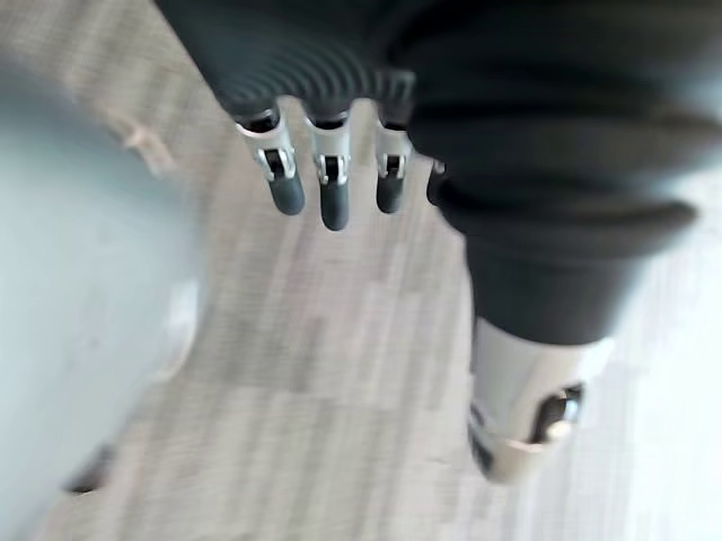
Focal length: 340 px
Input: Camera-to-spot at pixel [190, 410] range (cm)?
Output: Somewhere near 50.8 centimetres.
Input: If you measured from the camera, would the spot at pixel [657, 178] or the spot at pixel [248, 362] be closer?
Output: The spot at pixel [657, 178] is closer to the camera.
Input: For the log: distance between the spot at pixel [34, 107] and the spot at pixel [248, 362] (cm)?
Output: 47.8 centimetres
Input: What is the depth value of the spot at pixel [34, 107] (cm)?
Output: Roughly 12.3 centimetres from the viewpoint.
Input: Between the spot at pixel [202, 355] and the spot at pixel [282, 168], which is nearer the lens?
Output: The spot at pixel [282, 168] is in front.
